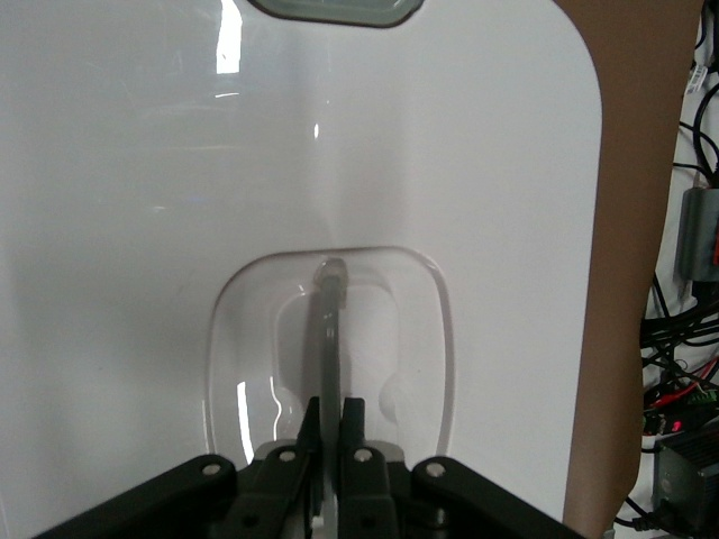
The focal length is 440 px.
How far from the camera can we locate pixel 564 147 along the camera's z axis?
6.65 inches

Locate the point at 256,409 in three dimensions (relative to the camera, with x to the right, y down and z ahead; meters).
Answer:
(-0.039, 0.050, 0.159)

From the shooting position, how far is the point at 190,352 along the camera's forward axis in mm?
150

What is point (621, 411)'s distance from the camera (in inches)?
18.56

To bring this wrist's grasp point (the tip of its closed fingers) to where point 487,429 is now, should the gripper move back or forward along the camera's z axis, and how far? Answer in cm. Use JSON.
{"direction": "forward", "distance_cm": 2.4}

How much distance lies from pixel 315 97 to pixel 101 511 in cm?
12.6

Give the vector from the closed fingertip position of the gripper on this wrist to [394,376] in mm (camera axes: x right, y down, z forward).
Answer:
(23, -22, 8)

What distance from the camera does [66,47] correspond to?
11.7cm

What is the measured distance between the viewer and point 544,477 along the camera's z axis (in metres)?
0.203

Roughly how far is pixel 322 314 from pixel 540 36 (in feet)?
0.417

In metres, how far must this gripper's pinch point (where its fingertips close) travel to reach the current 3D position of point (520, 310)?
0.091

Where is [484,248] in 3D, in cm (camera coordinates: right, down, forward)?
(4.8, -1.0, 17.1)

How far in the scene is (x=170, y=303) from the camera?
5.67 inches

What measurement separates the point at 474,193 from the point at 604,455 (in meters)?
0.448

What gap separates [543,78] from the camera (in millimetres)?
160

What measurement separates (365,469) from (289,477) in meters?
0.019

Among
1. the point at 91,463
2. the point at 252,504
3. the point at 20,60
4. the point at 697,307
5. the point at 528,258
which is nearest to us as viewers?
the point at 252,504

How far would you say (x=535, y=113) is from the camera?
163 millimetres

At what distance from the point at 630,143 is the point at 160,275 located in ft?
1.396

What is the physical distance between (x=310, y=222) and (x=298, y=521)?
90 millimetres

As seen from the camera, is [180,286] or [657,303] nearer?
[180,286]

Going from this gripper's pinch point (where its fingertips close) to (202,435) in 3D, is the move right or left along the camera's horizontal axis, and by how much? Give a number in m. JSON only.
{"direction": "left", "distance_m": 0.047}

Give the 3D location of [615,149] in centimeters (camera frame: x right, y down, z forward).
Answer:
(23.2, -11.5, 39.8)

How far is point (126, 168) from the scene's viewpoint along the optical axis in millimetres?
131

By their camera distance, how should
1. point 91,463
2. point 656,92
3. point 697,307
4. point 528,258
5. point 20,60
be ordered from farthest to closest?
point 697,307, point 656,92, point 528,258, point 91,463, point 20,60

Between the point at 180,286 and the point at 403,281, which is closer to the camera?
the point at 180,286
